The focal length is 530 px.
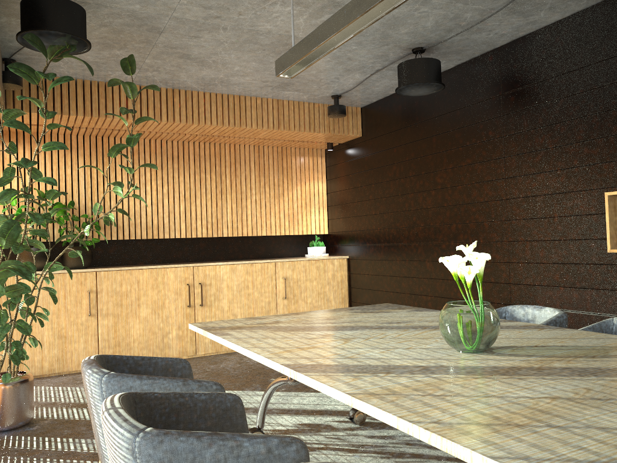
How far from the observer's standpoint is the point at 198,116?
22.6 feet

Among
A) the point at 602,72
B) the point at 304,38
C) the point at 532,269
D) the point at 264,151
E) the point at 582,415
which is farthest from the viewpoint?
the point at 264,151

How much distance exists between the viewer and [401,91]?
18.5 ft

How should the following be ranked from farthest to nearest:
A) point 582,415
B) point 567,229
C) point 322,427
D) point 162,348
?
1. point 162,348
2. point 567,229
3. point 322,427
4. point 582,415

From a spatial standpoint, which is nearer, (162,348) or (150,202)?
(162,348)

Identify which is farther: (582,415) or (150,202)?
(150,202)

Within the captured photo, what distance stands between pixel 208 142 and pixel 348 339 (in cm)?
560

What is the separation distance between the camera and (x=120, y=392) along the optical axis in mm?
2455

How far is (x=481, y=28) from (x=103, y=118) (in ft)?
14.1

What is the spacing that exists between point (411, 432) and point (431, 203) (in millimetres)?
5234

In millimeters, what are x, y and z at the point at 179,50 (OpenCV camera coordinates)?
(-1304, -1836, 5418)

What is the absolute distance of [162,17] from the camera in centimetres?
463

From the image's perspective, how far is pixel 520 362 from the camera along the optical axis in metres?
2.39

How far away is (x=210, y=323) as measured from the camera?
394 cm

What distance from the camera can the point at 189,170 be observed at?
7.97 m

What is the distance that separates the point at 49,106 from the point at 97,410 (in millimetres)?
4646

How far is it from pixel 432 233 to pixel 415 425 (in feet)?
17.0

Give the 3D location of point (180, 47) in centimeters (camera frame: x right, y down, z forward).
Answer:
(-128, -184, 533)

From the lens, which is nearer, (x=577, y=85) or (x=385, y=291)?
(x=577, y=85)

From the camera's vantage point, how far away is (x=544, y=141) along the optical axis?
5.15m

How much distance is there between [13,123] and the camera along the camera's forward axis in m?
4.04

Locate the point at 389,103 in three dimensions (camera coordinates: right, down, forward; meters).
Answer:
(1.12, -1.76, 7.36)

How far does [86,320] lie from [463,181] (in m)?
4.86
